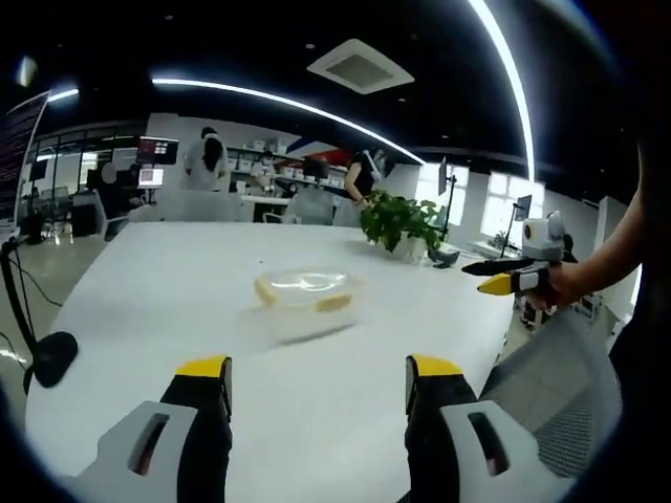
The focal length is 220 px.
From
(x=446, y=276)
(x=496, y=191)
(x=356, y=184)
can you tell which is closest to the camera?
(x=446, y=276)

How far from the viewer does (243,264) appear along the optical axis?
1.868ft

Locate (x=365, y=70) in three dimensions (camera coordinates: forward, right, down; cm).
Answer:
(198.2, 45.3, -222.8)

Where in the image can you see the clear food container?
[305,290]

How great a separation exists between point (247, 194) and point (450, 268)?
5101 millimetres

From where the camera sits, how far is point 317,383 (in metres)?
0.239

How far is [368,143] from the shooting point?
5686 mm

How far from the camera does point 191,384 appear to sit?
0.070 meters

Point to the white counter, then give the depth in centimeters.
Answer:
(157, 304), 30.1 centimeters

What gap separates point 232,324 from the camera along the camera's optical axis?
1.039 feet

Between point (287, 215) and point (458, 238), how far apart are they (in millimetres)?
4588

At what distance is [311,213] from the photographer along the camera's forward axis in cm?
299.3

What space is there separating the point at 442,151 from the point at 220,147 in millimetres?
4935

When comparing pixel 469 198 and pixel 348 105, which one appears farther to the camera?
pixel 469 198

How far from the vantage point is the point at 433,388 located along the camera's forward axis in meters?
0.069

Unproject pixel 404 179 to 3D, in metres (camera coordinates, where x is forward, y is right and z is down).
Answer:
(6.070, 2.259, -2.211)

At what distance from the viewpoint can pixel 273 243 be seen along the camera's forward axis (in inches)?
32.58

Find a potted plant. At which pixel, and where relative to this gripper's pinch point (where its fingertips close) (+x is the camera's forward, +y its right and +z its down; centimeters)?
[396,220], offset (70.7, 27.0, -18.1)

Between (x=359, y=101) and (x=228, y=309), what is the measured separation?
13.327 ft

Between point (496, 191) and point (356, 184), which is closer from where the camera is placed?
point (356, 184)
